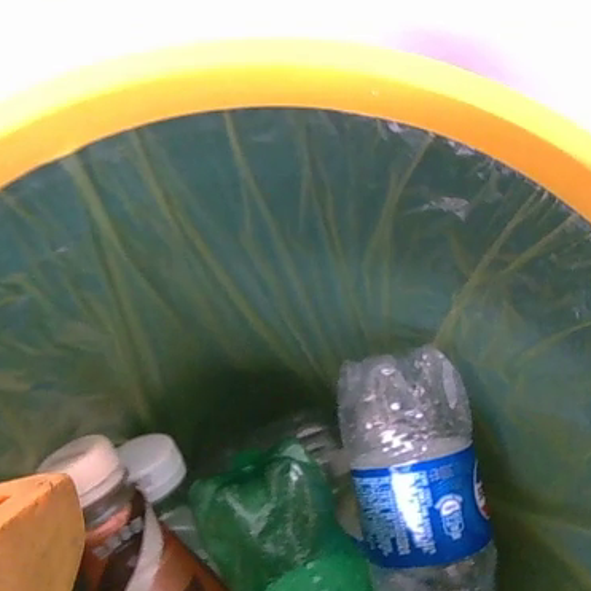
<question>Depth estimate for the blue-labelled bottle at (416, 497), please.
(a) 10.1 inches
(b) 3.2 inches
(c) 5.7 inches</question>
<answer>(a)</answer>
<question>Sideways, where's the blue-labelled bottle at (416, 497) compared to the fingertips?
(a) left 1.1 inches
(b) right 1.1 inches</question>
<answer>(b)</answer>
